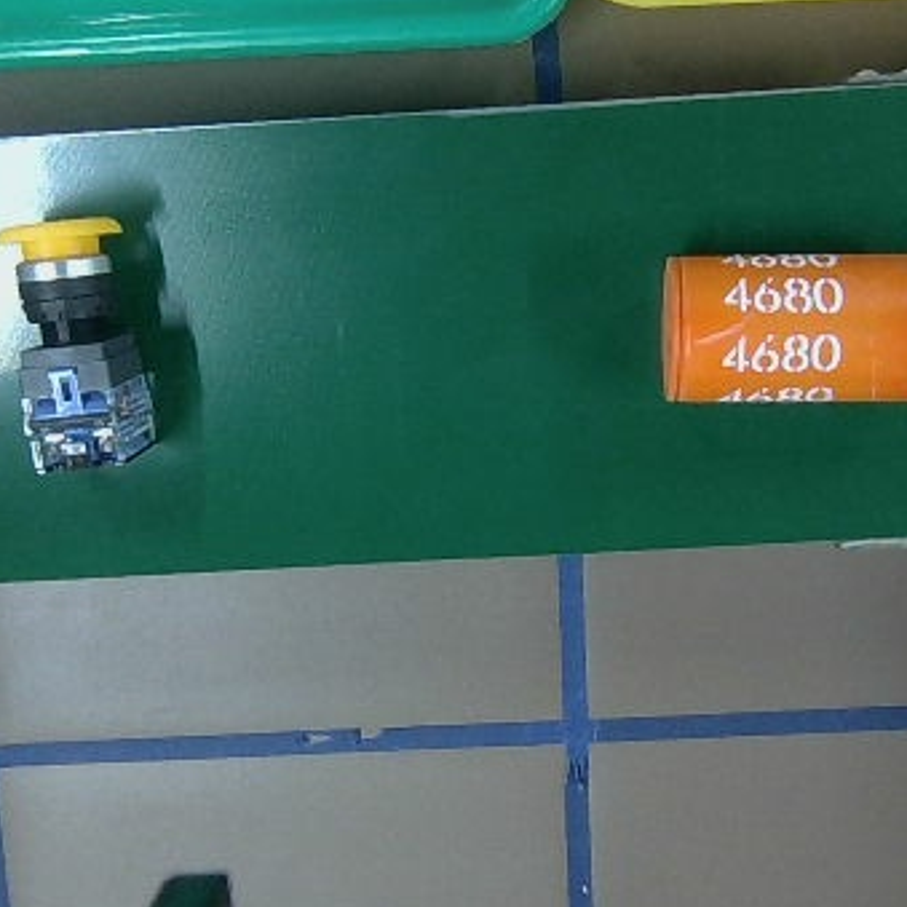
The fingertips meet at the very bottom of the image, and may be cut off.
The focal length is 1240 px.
> vertical offset of the yellow cap from the tool axis in the gripper frame in inches? Digits only. Positive means up.
3.8
> Is the target, the yellow cap, left or right of where the fingers are?
left
> How far forward along the tool axis does the yellow cap sit relative to the gripper's fingertips in inches? Digits only.
9.6
